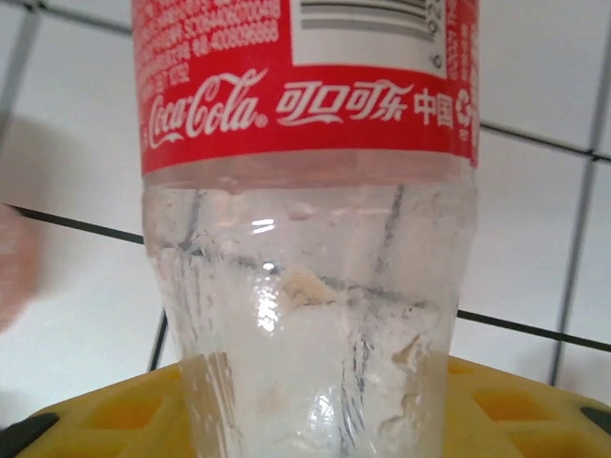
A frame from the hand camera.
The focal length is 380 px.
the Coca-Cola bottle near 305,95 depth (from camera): 4.9cm.
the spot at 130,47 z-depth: 18.7cm.
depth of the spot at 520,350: 19.4cm.
